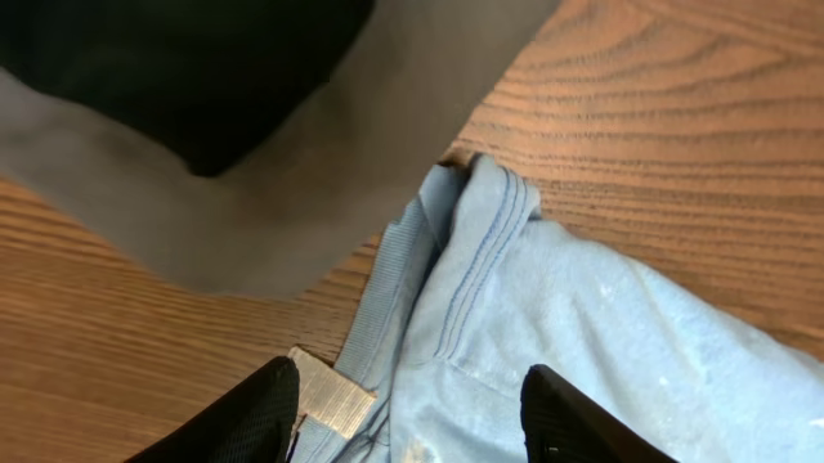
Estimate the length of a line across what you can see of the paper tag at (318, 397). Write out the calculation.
Physical size ≈ 2.6 cm
Endpoints: (308, 414), (335, 371)
Size in the image = √((335 - 308)² + (414 - 371)²) = 51 px
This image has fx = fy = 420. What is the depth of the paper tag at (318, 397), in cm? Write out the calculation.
Depth = focal length × physical size / size in the image = 420 × 2.6 / 51 = 21.4 cm
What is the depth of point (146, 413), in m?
0.20
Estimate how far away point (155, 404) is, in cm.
20.4
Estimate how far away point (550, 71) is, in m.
0.18
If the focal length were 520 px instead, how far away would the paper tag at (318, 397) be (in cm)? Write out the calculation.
Depth = focal length × physical size / size in the image = 520 × 2.6 / 51 = 26.5 cm
